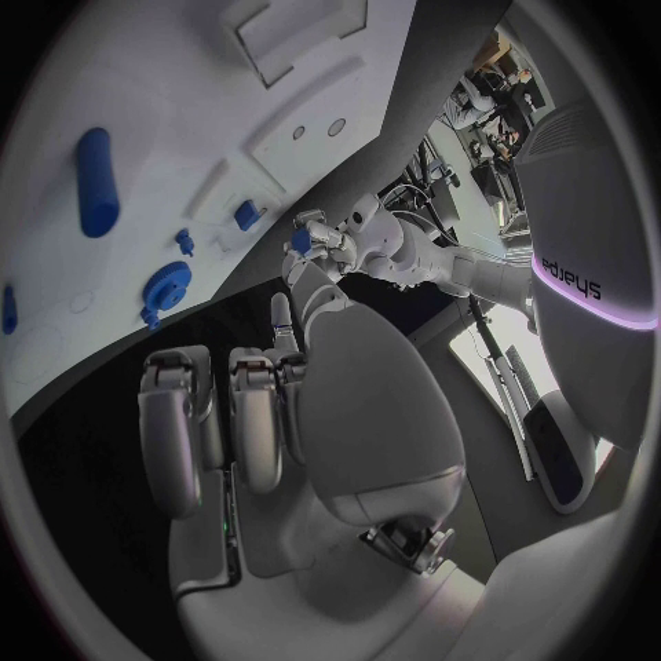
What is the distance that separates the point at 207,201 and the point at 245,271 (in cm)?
26.9

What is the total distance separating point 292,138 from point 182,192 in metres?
0.098

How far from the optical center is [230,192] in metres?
0.133

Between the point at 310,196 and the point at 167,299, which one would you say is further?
the point at 310,196

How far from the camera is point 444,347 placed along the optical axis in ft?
7.726

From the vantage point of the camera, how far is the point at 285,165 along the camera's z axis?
158 mm

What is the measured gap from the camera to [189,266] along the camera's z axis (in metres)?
0.182

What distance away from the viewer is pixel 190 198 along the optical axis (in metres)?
0.110

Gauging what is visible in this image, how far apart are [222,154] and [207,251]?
116 millimetres

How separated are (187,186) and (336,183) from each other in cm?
29.2

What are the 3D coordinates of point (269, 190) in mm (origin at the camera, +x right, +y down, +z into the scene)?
(-65, -127, 183)

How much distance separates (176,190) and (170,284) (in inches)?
3.59

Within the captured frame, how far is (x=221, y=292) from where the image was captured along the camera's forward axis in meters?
0.353

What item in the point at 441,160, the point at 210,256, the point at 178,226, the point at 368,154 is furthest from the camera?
the point at 441,160

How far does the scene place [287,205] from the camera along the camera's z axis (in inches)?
10.17

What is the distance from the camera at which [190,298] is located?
24.6 centimetres

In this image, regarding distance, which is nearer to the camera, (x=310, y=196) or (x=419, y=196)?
(x=310, y=196)

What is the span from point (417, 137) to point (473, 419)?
2.209 m

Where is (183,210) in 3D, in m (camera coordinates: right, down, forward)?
(-0.116, -0.078, 0.112)

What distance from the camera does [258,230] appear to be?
0.254 metres

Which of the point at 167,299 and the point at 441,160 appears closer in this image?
the point at 167,299

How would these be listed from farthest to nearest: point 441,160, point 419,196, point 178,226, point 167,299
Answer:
1. point 441,160
2. point 419,196
3. point 167,299
4. point 178,226

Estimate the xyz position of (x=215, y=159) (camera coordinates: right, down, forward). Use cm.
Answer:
(-8.1, -10.0, 9.9)
